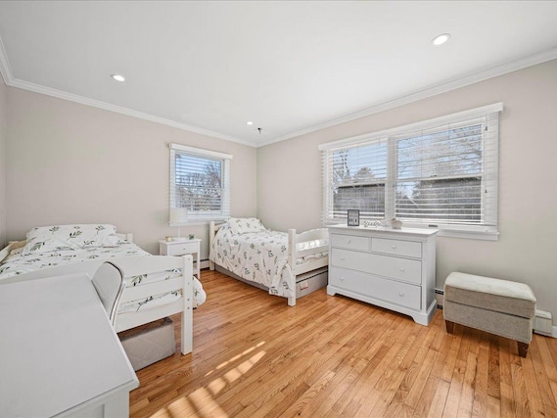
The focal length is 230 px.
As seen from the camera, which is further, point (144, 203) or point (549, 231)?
point (144, 203)

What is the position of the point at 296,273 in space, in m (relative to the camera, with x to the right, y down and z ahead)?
(0.22, 0.76, 2.73)

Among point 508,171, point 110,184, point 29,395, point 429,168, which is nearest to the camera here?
point 29,395

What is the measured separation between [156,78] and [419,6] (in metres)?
2.47

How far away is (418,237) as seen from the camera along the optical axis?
220 centimetres

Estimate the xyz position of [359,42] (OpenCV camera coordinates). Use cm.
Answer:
(68, -138, 190)

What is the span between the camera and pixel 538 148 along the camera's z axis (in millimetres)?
1973

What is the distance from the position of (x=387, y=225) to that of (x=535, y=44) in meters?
2.01

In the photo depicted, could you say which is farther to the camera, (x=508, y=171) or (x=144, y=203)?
(x=144, y=203)

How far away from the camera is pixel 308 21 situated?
5.62 ft

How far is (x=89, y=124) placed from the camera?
3.13 m

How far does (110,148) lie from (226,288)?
247 centimetres

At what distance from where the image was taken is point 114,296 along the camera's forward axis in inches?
32.6

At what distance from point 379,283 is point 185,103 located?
325cm

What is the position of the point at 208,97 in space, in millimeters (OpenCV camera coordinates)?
(-850, -1385, 2940)

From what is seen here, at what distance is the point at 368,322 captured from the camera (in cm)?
225

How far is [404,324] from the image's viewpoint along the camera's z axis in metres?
2.19

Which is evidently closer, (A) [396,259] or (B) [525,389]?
(B) [525,389]

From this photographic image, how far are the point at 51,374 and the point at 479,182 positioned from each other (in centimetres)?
317

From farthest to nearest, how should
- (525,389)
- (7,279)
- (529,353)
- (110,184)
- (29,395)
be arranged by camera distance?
(110,184)
(529,353)
(525,389)
(7,279)
(29,395)

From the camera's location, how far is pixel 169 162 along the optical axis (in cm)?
379

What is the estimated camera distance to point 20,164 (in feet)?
8.92

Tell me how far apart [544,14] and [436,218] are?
1801mm
